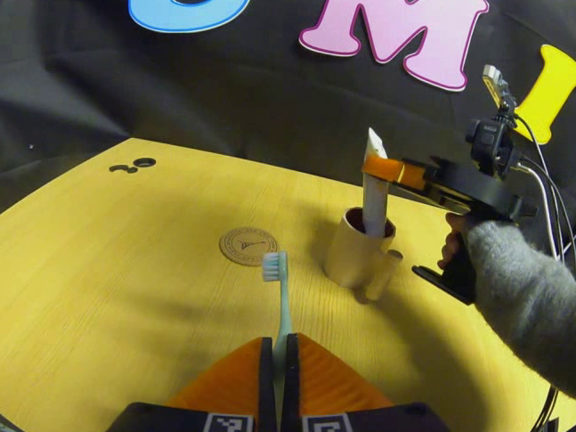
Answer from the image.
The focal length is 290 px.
the depth at the wooden desktop at (87, 289)? Use a full sentence.
Seen from the camera, the wooden desktop at (87, 289) lies at a depth of 28.4 cm.
Is the beige cup at (352, 251) more in the foreground than the round brown coaster at (248, 245)?
yes
Which is further into the scene, the spot at (95, 287) or the spot at (121, 153)? Use a full sentence.
Of the spot at (95, 287) and the spot at (121, 153), the one farther from the camera is the spot at (121, 153).
